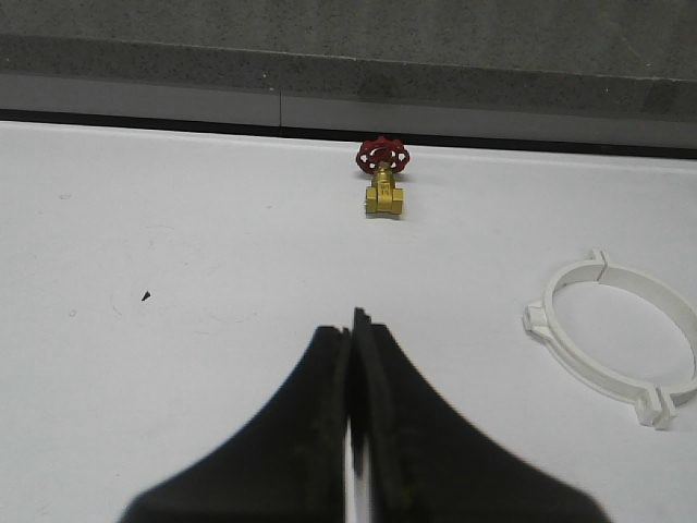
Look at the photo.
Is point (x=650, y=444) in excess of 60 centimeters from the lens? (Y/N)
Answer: N
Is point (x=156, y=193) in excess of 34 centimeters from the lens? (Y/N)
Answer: Y
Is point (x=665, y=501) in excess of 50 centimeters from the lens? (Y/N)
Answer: N
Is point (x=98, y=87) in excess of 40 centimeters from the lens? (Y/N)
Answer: Y
